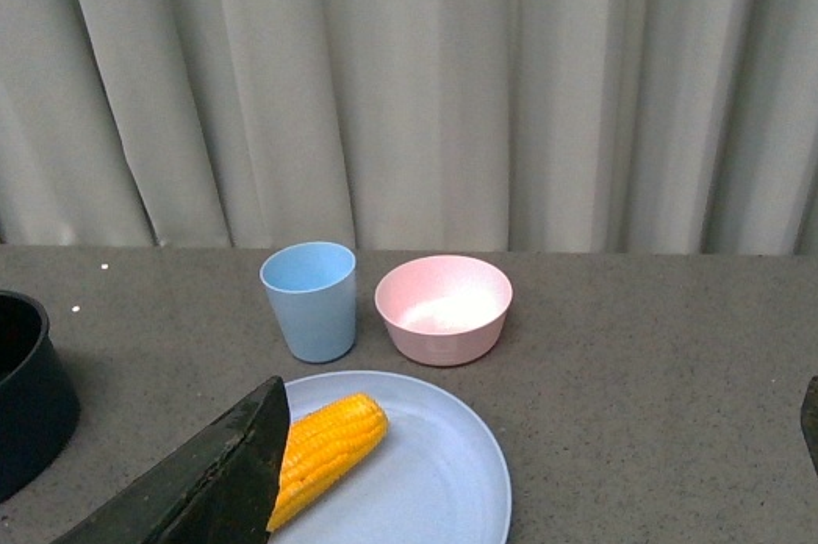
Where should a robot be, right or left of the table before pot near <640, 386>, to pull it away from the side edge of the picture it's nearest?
left
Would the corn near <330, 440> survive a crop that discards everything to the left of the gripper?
no
